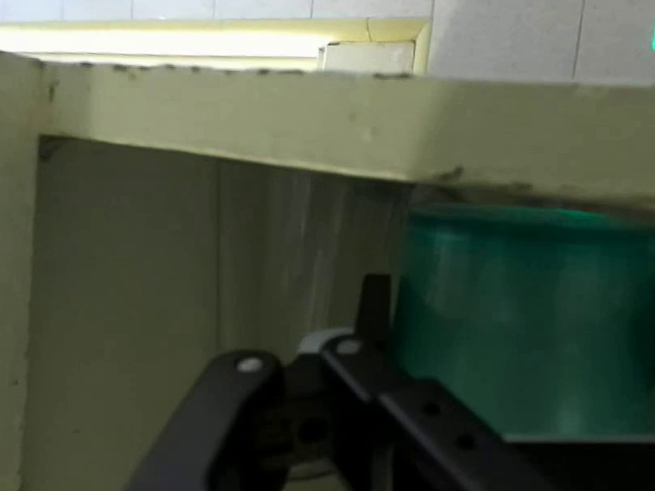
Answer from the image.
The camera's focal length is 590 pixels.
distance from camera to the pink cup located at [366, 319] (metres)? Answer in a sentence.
There isn't a pink cup in this view.
Estimate how far from the lens the cup located at [531, 334] is. [metres] Tell me briefly.
Looks like 0.139 metres.
